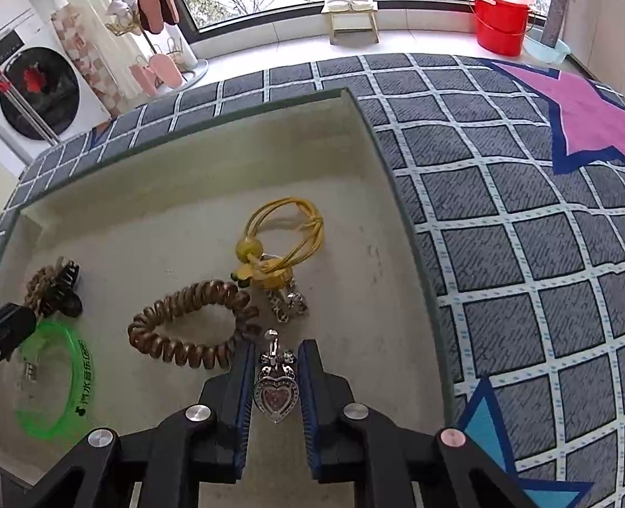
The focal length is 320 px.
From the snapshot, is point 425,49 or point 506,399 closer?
point 506,399

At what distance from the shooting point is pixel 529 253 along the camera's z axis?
0.136 metres

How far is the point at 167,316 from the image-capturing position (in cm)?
13.4

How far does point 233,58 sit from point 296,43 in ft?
1.177

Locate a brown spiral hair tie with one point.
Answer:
(188, 322)

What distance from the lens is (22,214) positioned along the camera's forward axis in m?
0.196

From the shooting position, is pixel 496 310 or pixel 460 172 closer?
pixel 496 310

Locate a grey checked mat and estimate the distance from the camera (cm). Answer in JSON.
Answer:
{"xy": [518, 254], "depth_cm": 13.7}

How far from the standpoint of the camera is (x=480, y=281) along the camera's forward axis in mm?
135

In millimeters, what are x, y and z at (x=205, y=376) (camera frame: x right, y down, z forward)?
(-47, 54, 130)

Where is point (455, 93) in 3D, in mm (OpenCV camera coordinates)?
(111, -122, 205)

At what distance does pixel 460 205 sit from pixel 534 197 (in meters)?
0.050

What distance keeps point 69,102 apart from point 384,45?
5.201 feet

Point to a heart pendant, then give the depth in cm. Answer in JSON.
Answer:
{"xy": [276, 393], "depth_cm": 11.6}

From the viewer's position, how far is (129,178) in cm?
18.8

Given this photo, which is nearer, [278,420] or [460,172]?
[278,420]

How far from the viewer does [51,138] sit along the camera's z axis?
845 millimetres

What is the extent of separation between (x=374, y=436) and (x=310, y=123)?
16.2 cm

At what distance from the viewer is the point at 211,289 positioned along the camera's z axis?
132mm

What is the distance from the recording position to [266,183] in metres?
0.182
